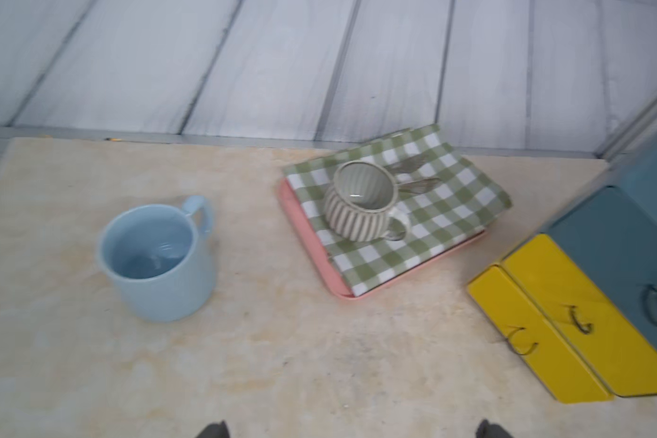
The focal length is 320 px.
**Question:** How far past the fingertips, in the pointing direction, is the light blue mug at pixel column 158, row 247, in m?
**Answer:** 0.285

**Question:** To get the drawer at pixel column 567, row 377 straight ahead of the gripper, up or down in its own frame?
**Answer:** down

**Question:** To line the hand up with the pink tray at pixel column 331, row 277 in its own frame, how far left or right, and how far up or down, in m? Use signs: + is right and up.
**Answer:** (-0.014, -0.129)

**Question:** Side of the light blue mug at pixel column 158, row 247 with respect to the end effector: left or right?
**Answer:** left

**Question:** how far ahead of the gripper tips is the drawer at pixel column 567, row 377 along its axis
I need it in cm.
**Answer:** 21.7

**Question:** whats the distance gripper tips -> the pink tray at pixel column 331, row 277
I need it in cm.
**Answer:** 32.1

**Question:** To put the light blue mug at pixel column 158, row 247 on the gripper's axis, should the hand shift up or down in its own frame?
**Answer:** down

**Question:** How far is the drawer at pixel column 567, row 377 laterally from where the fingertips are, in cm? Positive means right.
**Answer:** +27.4

